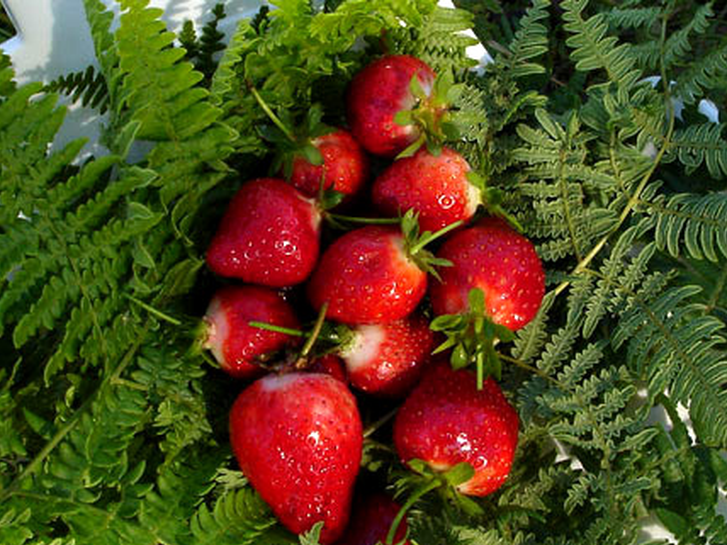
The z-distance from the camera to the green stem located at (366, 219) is 38.6 cm.
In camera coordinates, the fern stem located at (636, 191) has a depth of 40.9 cm.
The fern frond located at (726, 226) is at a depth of 39.1 cm.
